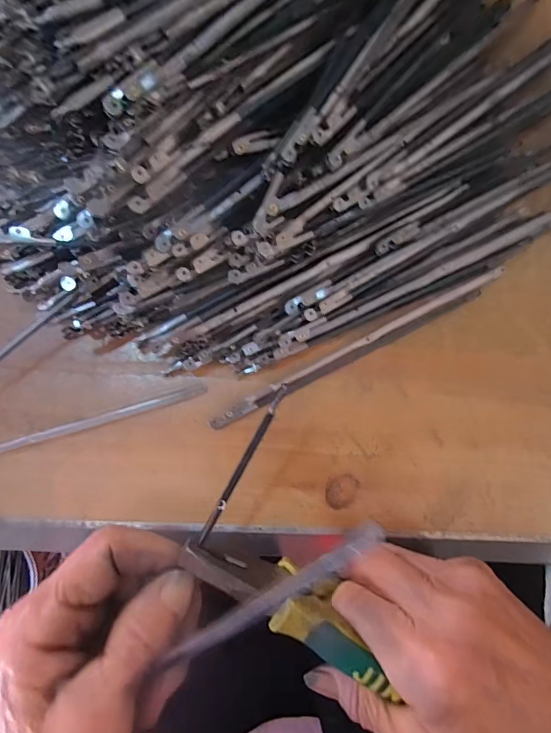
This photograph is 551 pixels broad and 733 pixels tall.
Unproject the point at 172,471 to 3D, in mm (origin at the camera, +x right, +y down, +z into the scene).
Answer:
(-57, 59, 237)

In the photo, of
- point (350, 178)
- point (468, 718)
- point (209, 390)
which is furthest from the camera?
point (209, 390)

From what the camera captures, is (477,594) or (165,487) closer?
(477,594)

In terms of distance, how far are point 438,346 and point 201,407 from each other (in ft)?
0.459

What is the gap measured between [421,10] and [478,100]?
5.2cm

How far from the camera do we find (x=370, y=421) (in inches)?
9.68

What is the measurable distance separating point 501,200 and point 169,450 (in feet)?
0.768

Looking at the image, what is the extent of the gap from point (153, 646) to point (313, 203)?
0.200 m

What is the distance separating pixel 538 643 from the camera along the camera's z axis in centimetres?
16.9

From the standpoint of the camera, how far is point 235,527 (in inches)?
9.19

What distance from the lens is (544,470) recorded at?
0.252 meters

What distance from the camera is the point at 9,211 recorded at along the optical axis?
8.23 inches

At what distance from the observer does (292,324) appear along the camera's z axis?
0.229 m

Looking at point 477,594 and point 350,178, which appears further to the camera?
point 350,178

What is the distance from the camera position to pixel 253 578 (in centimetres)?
17.9

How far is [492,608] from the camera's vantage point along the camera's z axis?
0.169 metres

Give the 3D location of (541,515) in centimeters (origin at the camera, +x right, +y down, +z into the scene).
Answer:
(15.7, 8.9, 24.9)

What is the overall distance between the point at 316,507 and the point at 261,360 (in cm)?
8.9

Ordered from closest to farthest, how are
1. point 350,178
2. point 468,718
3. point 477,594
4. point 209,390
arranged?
point 468,718 < point 477,594 < point 350,178 < point 209,390

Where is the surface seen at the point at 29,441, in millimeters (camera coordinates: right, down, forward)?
(-128, 40, 223)

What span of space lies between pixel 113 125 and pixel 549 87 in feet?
0.814

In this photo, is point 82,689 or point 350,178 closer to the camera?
point 82,689

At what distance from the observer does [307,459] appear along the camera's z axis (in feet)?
0.795
